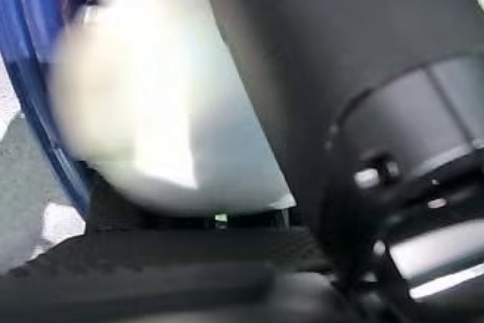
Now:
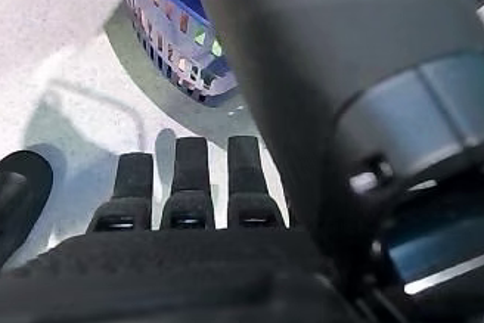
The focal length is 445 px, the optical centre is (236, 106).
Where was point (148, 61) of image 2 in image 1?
hidden
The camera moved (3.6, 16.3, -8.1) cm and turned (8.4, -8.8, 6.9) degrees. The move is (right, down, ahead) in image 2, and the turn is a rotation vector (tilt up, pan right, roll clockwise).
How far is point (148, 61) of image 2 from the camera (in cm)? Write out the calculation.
Same point in image 1: hidden, so can't triangulate
Depth ≈ 56.2 cm
